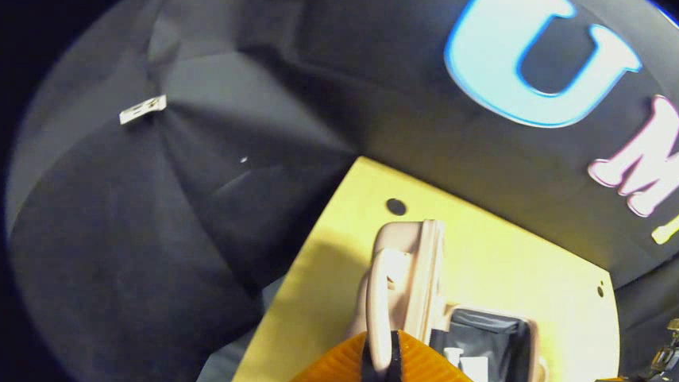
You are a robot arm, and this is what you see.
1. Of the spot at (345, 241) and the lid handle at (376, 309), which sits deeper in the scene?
spot at (345, 241)
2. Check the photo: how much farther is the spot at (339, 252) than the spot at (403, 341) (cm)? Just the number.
36.7
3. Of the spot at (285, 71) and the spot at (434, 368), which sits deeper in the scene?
spot at (285, 71)
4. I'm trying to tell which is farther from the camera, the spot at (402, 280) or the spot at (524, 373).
spot at (524, 373)
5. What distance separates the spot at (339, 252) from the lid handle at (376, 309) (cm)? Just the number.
36.9
